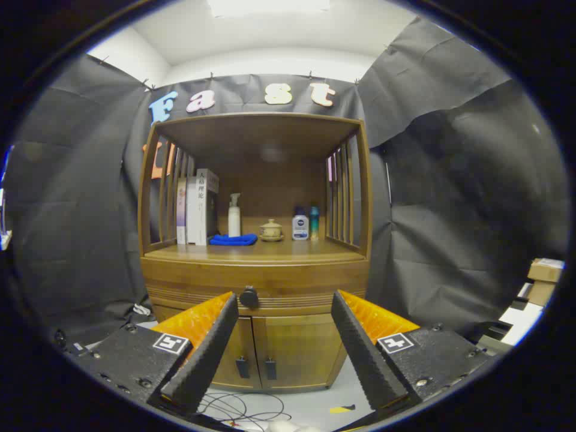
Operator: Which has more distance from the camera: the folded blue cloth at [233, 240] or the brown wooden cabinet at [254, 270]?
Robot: folded blue cloth
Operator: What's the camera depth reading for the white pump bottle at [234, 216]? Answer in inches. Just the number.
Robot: 26.9
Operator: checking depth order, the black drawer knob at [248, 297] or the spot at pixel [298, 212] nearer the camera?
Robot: black drawer knob at [248, 297]
